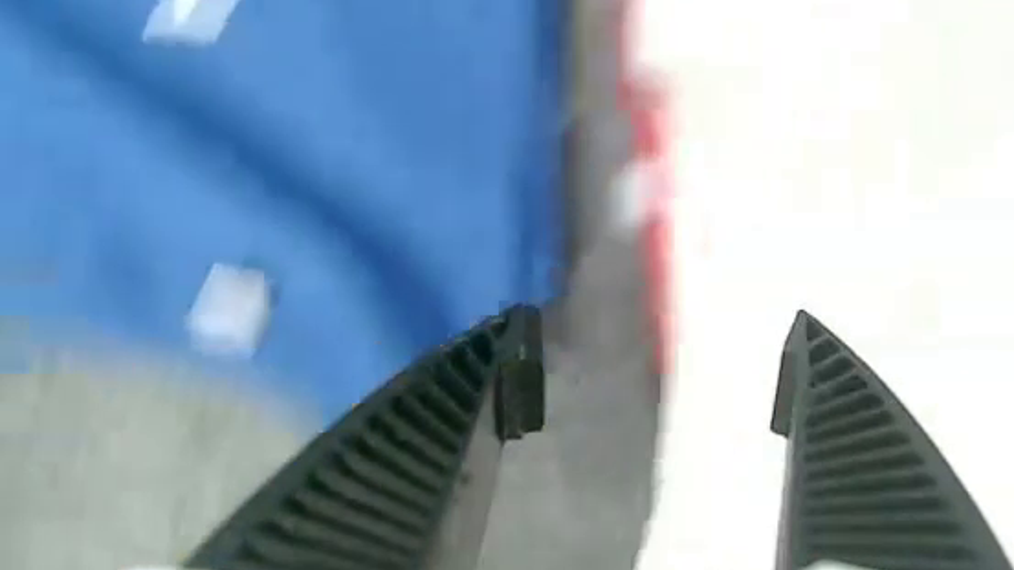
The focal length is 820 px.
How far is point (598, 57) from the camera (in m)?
0.221
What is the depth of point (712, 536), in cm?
19.3
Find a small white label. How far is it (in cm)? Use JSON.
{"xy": [230, 308], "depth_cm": 23.2}
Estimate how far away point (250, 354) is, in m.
0.235
